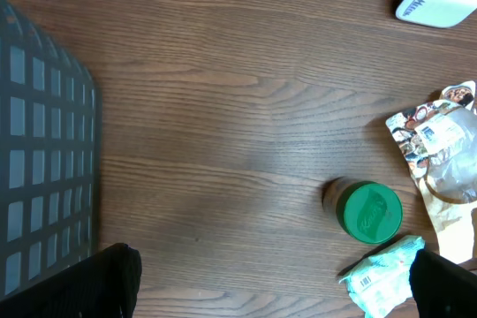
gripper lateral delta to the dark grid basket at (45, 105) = left 0.178 m
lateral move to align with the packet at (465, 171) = right 0.241 m
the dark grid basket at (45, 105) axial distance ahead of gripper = 0.147 m
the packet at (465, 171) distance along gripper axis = 0.245 m
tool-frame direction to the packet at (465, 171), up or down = down
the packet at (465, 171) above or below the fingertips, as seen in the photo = above
